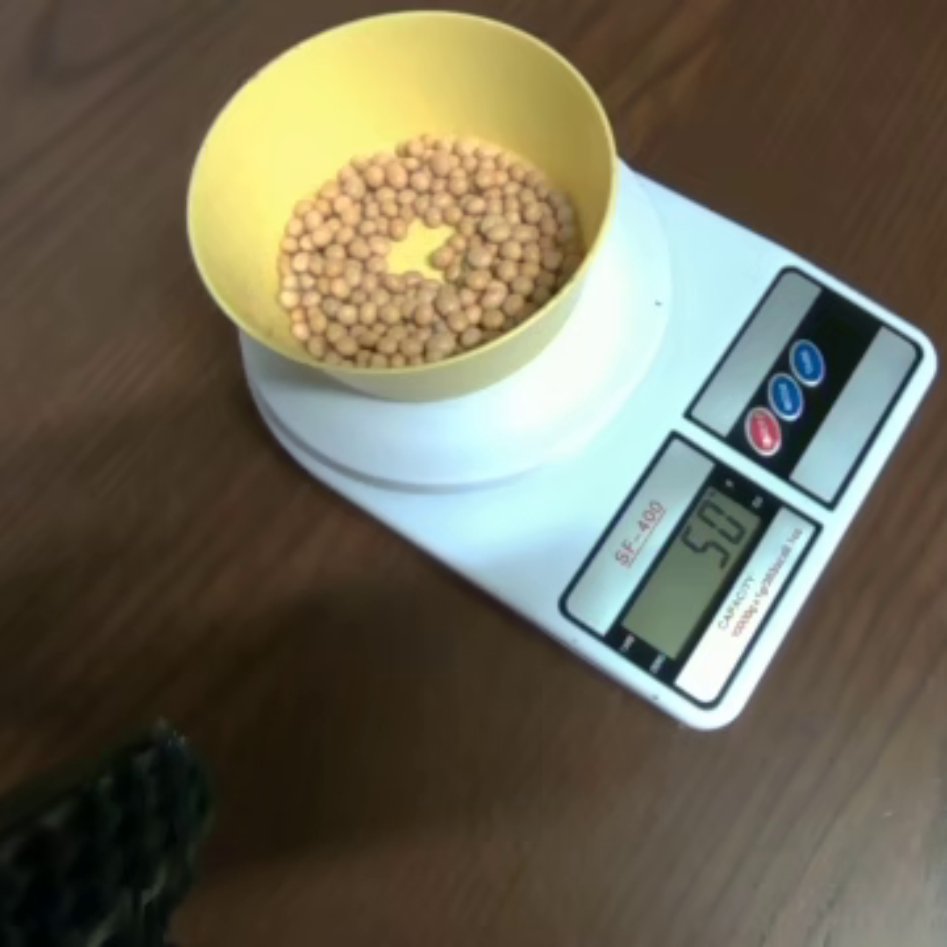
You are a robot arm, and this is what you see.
Q: To center the small pale yellow bowl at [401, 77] on the gripper's axis, what sideways and vertical motion is required?
A: left: 5.9cm, up: 6.7cm
Q: Would you need to slide right to line up with the white rectangular digital scale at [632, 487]? Write 1 for yes and 0 for no.
A: 1
Q: How far ahead of your fingertips is the small pale yellow bowl, counting only the way the gripper faces?
A: 22.1cm
Q: Tool tip moves 30cm along its heading. Still short of the white rectangular digital scale afterwards? Write 1 for yes and 0 for no.
A: 0
